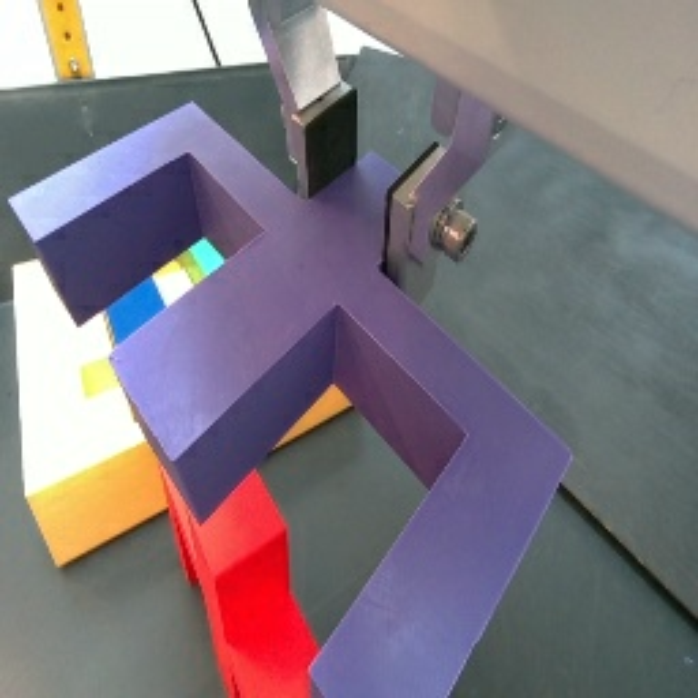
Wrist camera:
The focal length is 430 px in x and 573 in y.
What is the distance between the camera and point (612, 642)?
Options: 9.6 inches | 5.1 inches
9.6 inches
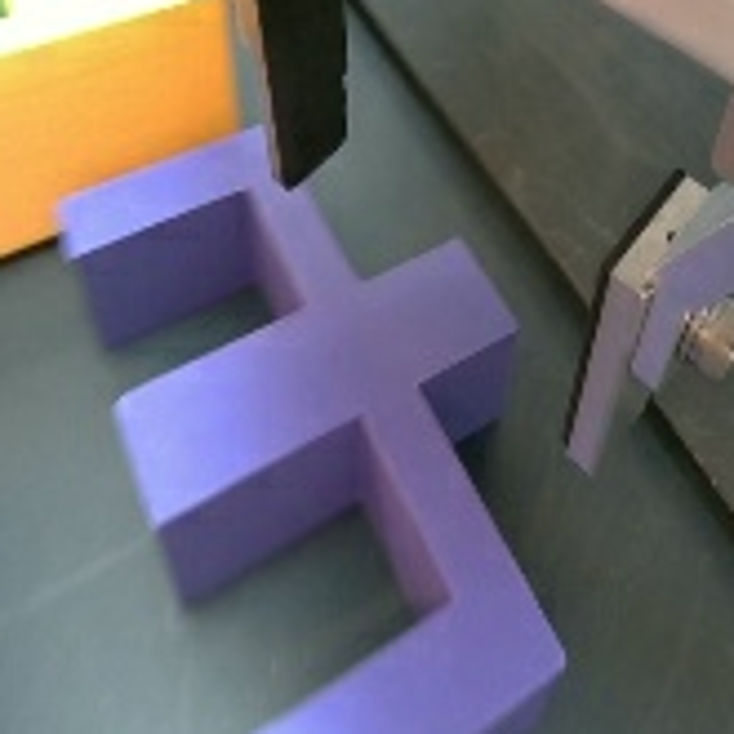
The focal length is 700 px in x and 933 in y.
What is the distance between the camera and point (518, 28)?
Options: 9.9 inches | 5.1 inches
9.9 inches
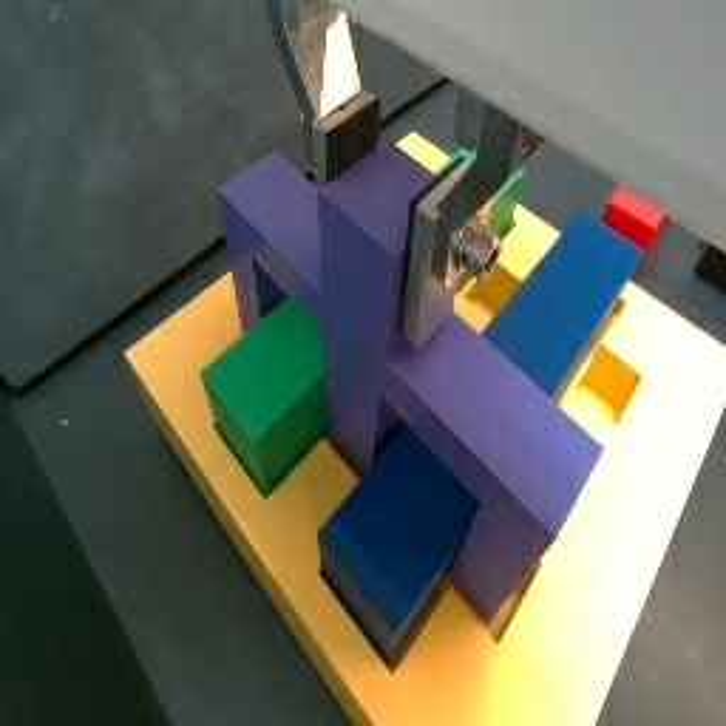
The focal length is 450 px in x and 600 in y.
What is the distance between the camera and point (616, 540)?
Options: 7.2 inches | 3.6 inches
7.2 inches
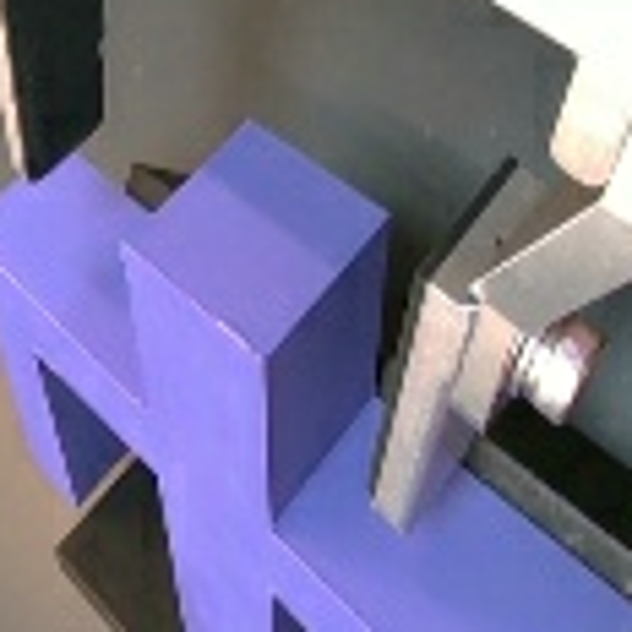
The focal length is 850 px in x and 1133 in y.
What is the distance between the camera and point (187, 307)?
Options: 2.6 inches | 5.1 inches
5.1 inches
